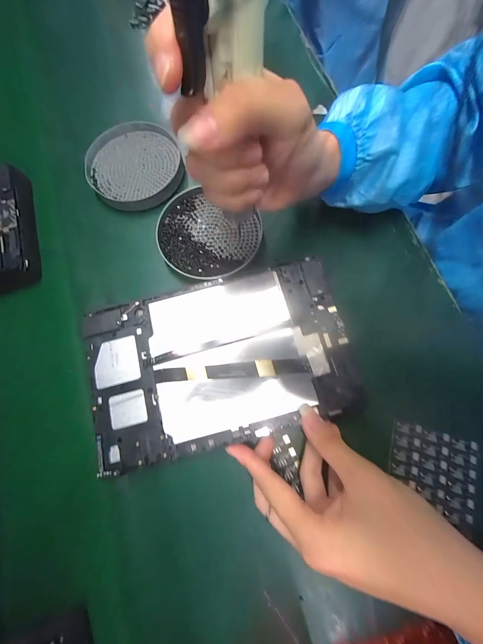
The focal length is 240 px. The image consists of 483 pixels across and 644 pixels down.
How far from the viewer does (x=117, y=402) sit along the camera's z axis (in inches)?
8.86

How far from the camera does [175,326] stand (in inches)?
9.58

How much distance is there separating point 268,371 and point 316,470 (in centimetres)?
9.3

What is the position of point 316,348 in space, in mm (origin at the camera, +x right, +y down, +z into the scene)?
(70, 25, 231)

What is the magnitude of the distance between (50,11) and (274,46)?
377 millimetres

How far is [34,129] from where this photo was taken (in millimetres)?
390

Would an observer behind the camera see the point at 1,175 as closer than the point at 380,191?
No

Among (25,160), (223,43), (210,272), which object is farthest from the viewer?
(25,160)

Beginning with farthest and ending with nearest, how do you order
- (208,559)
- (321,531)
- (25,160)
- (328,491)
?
(25,160) > (208,559) > (328,491) > (321,531)

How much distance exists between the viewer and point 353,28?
513 mm

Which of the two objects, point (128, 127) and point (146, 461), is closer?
point (146, 461)

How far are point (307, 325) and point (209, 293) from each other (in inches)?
4.07

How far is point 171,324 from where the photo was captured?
0.244 metres

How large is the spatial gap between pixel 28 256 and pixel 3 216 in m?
0.058

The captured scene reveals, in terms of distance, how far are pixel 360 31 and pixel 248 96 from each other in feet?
2.253

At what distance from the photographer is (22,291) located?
0.290 m

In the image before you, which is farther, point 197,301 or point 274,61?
point 274,61

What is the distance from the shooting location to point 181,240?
0.912 ft

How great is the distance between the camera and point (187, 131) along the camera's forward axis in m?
0.128

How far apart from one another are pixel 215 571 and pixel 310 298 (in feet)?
1.095

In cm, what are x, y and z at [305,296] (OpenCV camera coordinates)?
(6.3, -2.5, 24.1)

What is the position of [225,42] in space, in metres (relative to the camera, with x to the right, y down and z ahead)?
(-0.007, -0.131, 0.115)

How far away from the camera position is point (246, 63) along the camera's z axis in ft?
0.405
